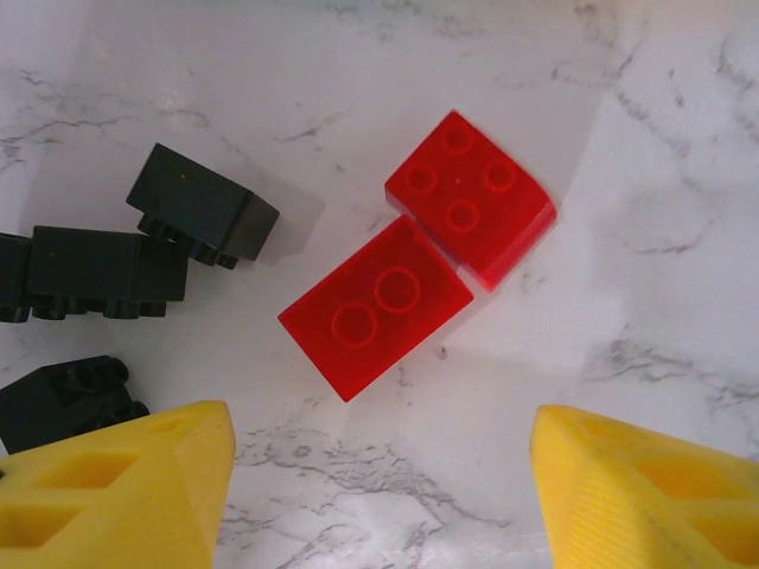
<question>sideways offset the red lego at 396,291 vs gripper</question>
<answer>right 0.4 centimeters</answer>
<question>At what distance from the camera does the red lego at 396,291 appear?</question>
<answer>approx. 13.3 centimeters</answer>
